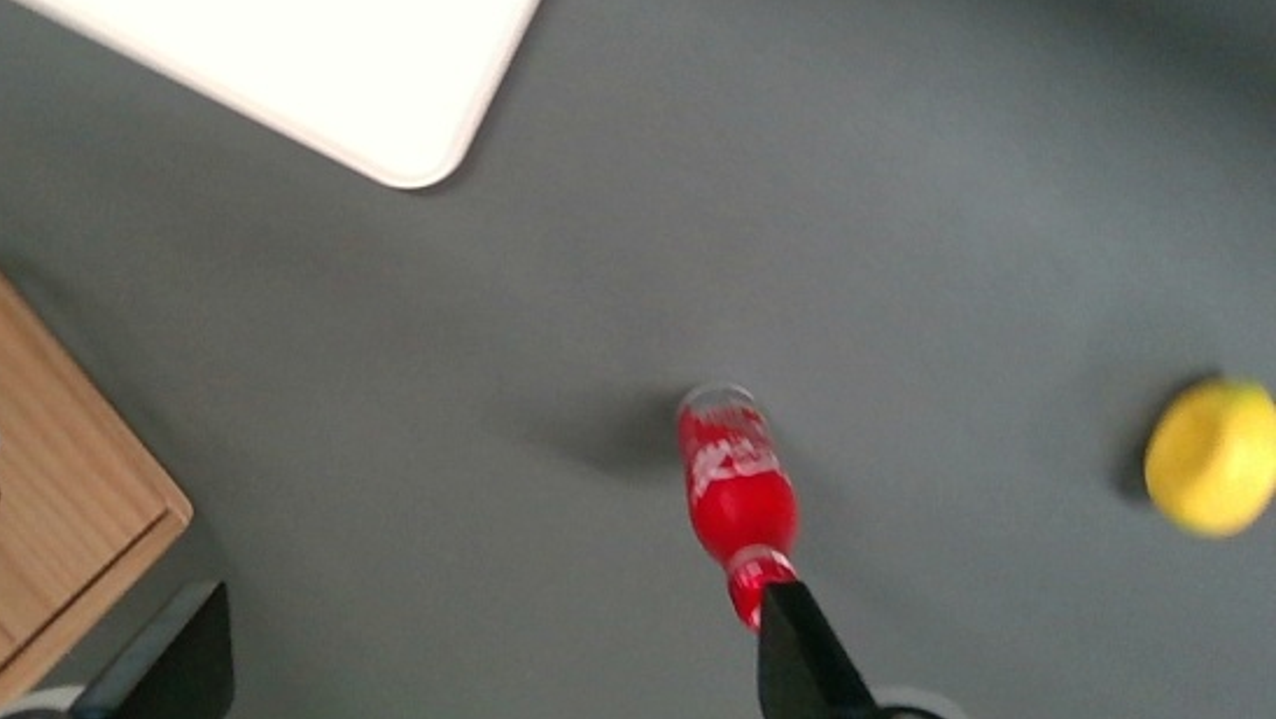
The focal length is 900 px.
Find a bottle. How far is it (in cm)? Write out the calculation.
Position in the image: (731, 500)
Edge pixels: (691, 524), (789, 481)
Size in the image = √((789 − 691)² + (524 − 481)²) = 107 px
Actual size ≈ 5.0 cm
Distance = focal length × actual size / size in the image = 900 × 5.0 / 107 = 42.1 cm
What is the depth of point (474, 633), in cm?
59.7
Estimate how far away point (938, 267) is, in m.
0.510
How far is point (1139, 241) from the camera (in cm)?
49.7
